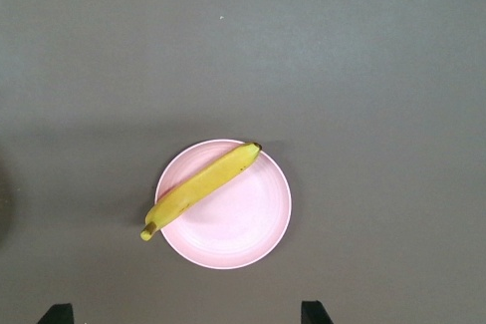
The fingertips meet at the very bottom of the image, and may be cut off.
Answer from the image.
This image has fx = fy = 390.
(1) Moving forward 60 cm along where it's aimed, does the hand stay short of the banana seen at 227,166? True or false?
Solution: False
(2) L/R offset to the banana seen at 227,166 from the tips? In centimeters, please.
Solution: It comes to 3.3 cm to the right.
